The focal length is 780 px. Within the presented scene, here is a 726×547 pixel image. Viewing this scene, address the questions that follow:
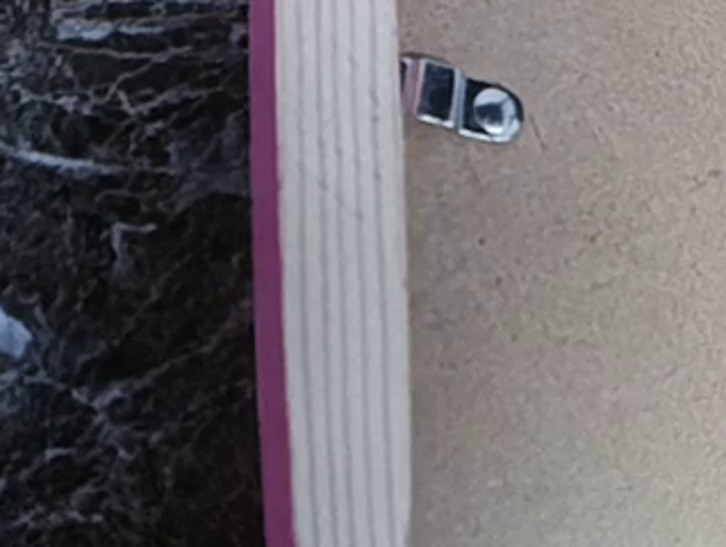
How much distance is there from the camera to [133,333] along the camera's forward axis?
9.7 cm

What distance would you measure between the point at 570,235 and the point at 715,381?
35 mm

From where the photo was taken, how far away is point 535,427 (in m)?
0.10

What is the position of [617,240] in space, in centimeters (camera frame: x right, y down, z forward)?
(3.6, -0.5, 10.8)

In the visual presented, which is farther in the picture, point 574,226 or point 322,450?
point 574,226

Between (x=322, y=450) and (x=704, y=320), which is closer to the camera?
(x=322, y=450)

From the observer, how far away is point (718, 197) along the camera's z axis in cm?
11.3

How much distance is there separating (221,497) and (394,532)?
0.03 metres

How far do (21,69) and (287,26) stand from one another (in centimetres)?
3.6

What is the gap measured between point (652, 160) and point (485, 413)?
4.4cm

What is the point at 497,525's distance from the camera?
0.10m

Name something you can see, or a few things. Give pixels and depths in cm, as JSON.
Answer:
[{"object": "metal clip", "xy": [463, 105], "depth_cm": 10.1}]

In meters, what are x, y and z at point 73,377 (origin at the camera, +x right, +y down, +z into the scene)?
(-0.037, 0.013, 0.095)

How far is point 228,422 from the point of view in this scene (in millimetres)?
101

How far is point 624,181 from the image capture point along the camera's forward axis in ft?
0.35

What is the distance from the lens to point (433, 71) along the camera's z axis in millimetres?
101

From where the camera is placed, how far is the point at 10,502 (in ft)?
0.30
